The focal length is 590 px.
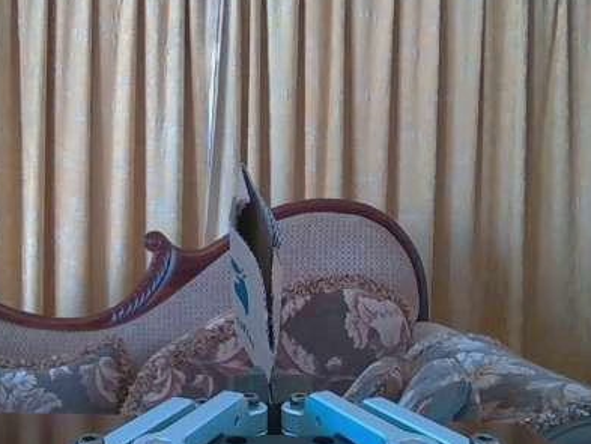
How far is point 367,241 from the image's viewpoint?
1729mm

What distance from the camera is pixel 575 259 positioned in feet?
7.877

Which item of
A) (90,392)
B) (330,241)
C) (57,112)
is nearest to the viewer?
(90,392)

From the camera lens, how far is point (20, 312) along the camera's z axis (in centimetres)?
166.4

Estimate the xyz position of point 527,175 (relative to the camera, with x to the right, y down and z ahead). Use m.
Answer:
(0.899, -0.180, 2.399)

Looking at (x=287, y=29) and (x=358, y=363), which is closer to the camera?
(x=358, y=363)

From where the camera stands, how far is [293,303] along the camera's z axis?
4.832 ft

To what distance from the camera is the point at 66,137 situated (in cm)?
217.2

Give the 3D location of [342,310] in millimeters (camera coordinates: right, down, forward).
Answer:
(114, 221, 1470)

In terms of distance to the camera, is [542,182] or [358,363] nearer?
[358,363]

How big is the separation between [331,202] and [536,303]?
110.0 cm

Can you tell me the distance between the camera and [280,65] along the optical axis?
2.294 m

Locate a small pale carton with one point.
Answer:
[257, 262]

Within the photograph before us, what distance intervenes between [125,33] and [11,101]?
0.511 meters

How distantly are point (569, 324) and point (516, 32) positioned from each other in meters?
1.157

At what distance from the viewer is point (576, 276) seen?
2398 mm

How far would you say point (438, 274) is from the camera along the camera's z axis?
92.51 inches

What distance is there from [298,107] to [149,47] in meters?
0.616
